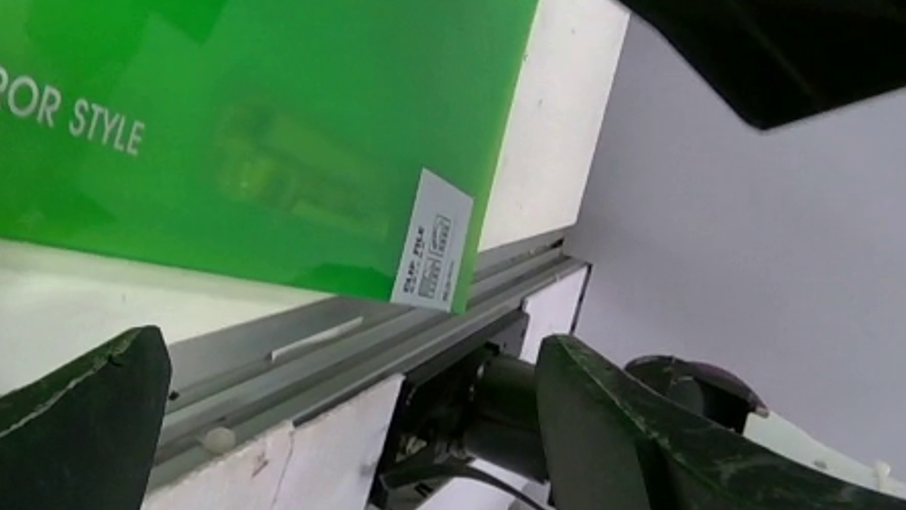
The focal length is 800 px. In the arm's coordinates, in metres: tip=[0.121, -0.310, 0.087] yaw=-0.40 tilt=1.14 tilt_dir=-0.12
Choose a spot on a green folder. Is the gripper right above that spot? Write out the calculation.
Green folder: at (185, 15)
Spot straight below the gripper: (118, 269)
Error right in the image ≈ 0.036 m
Error up in the image ≈ 0.043 m
Image right, in the arm's axes = (cos(yaw), sin(yaw)) = (cos(-0.40), sin(-0.40)) = (0.921, -0.389)
Image up, in the arm's axes = (-sin(yaw), cos(yaw)) = (0.389, 0.921)
Move = error right · image right + error up · image up = 0.036 · (0.921, -0.389) + 0.043 · (0.389, 0.921) = (0.050, 0.026) m
Goal = tip + move = (0.121, -0.310) + (0.050, 0.026) = (0.171, -0.284) m
Length of the move = √(0.050² + 0.026²) = 0.056 m
Lined up (within 0.02 m)? 0.056 ≥ 0.02, so no
